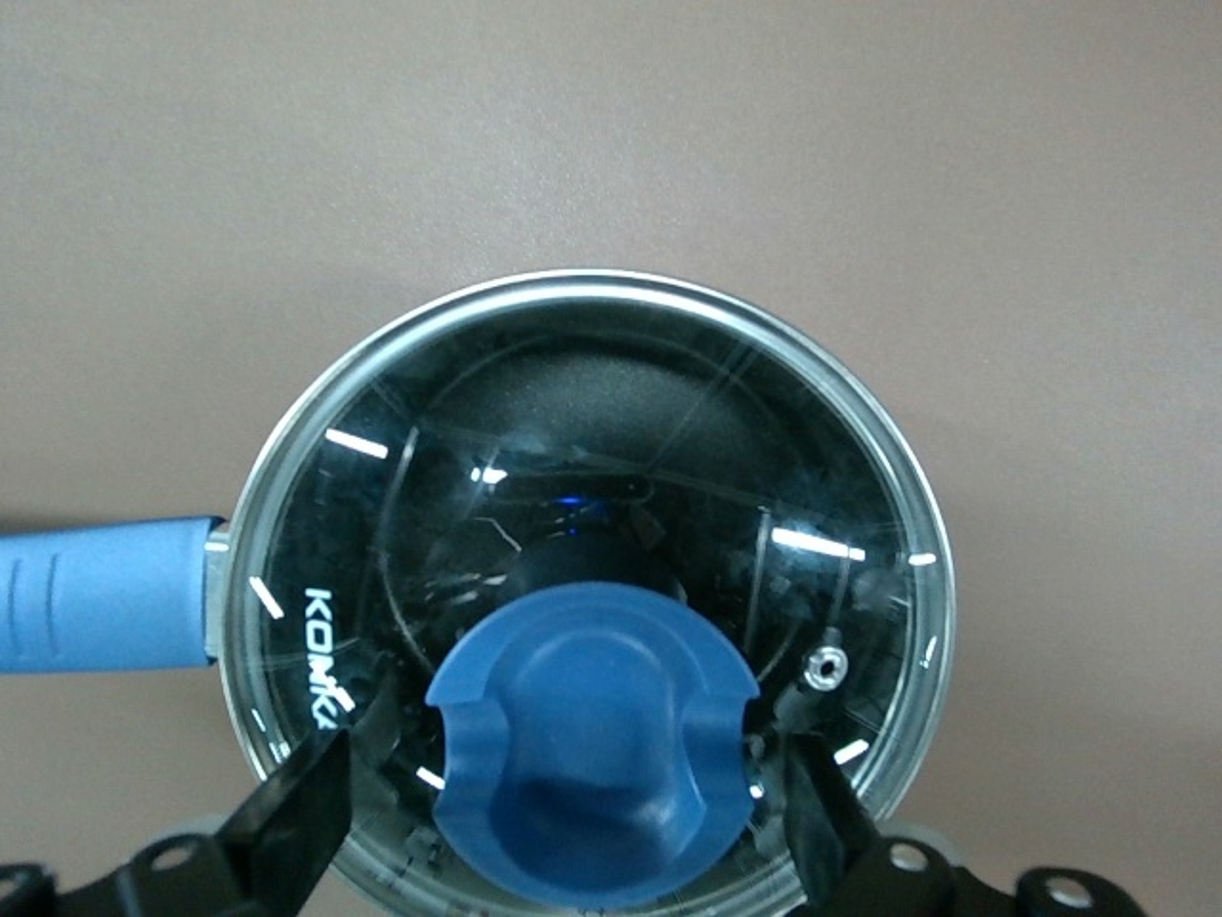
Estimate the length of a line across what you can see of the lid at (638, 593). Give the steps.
Real span ≈ 17.1 cm
Endpoints: (230, 593), (951, 593)
Span in pixels = 951 - 230 = 721 px
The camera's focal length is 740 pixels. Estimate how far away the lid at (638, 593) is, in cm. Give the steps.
Distance = focal length × real span / span in pixels = 740 × 17.1 / 721 = 17.6 cm
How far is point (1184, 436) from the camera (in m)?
0.257
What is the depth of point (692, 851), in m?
0.129
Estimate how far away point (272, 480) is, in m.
0.168
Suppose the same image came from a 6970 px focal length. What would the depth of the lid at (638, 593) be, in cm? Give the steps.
Distance = focal length × real span / span in pixels = 6970 × 17.1 / 721 = 165.3 cm
